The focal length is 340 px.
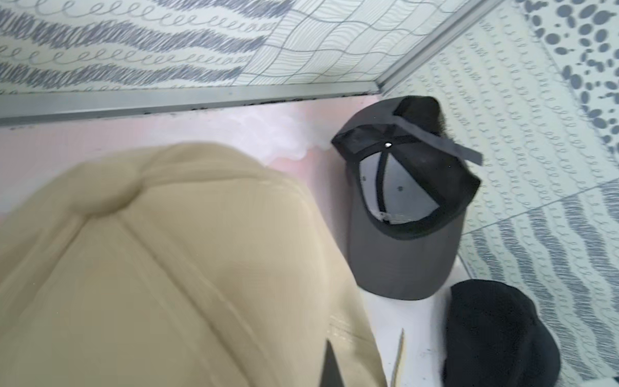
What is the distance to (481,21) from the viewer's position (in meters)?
0.607

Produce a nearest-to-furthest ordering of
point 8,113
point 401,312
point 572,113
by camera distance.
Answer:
point 8,113, point 401,312, point 572,113

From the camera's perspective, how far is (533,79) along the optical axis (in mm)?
576

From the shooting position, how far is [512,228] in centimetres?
65.4

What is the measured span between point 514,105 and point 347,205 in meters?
0.363

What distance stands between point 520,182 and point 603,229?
0.436ft

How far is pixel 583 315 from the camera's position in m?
0.611

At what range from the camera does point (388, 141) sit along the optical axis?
556 millimetres

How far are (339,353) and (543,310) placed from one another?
696 millimetres

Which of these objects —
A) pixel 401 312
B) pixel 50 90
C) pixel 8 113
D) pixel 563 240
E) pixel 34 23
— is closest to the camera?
pixel 34 23

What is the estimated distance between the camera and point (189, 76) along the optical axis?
394mm

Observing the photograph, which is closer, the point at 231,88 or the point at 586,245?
the point at 231,88

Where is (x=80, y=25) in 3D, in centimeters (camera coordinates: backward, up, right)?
(-26.3, 12.4, -18.1)

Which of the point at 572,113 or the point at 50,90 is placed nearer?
the point at 50,90

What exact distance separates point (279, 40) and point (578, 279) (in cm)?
61.3

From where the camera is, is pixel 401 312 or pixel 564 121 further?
pixel 564 121

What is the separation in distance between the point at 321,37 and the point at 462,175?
0.887 ft

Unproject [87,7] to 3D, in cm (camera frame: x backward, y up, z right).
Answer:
(-25.1, 13.2, -16.8)

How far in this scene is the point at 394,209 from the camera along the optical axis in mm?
549

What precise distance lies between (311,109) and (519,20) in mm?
387

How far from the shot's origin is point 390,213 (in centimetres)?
54.1

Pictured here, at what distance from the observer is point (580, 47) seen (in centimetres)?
52.5

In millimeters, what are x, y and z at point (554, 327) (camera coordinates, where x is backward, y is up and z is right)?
(-648, -224, 443)
